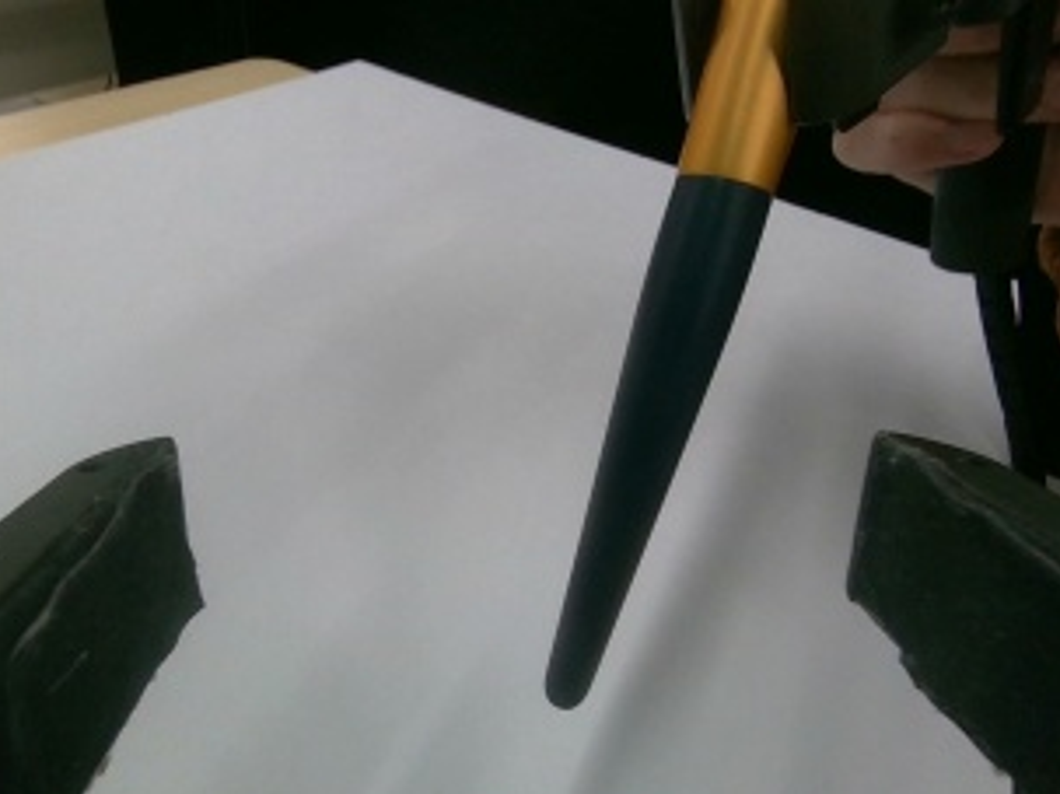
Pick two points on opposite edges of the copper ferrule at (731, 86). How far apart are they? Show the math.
True span ≈ 1.4 cm
Edges: (700, 78), (785, 100)
Span in pixels = sqrt((785 - 700)^2 + (100 - 78)^2) = 88 px
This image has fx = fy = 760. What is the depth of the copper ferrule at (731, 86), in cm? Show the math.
Distance = focal length * true span / span in pixels = 760 * 1.4 / 88 = 12.1 cm
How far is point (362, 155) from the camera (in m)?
0.473
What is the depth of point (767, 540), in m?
0.264
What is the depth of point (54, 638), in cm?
6.4
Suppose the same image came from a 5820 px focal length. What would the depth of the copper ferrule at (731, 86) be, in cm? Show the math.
Distance = focal length * true span / span in pixels = 5820 * 1.4 / 88 = 92.6 cm
